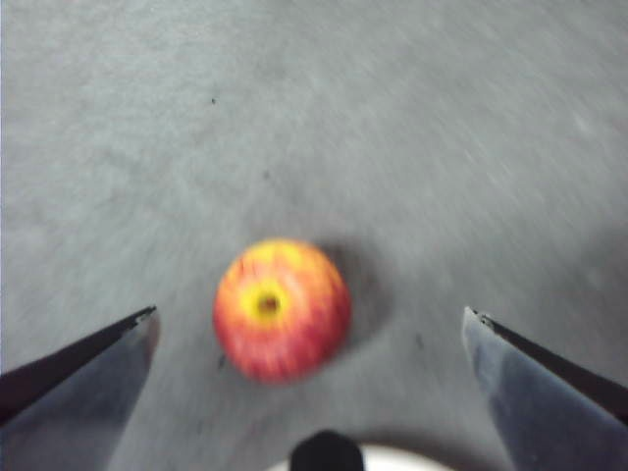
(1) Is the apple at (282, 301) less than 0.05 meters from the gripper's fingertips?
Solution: No.
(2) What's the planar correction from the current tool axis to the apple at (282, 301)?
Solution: 0.019 meters to the left, 0.034 meters down.
